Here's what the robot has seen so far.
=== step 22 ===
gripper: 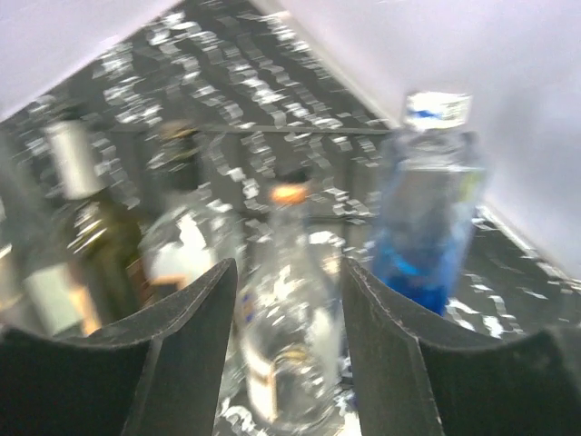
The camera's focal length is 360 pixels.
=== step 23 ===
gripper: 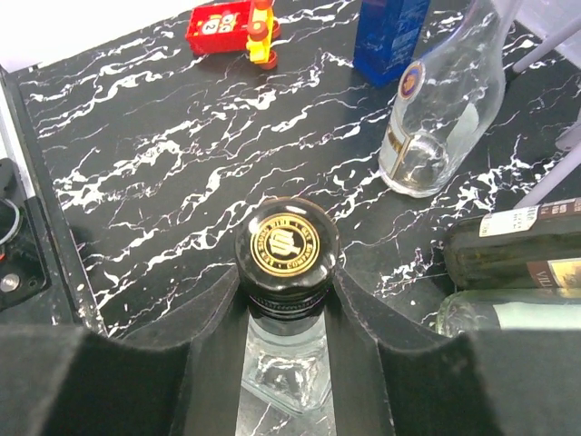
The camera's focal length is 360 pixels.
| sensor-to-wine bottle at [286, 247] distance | 0.119 m |
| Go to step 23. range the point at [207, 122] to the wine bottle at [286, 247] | 0.400 m |
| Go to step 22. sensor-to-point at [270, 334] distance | 0.288 m |
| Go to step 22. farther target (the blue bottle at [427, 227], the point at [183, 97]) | the point at [183, 97] |
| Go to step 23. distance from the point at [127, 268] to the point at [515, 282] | 0.384 m |
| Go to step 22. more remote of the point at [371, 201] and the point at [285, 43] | the point at [285, 43] |
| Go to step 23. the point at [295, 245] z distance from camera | 0.120 m |
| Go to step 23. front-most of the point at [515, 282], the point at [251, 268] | the point at [251, 268] |
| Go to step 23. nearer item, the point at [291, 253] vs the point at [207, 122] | the point at [291, 253] |
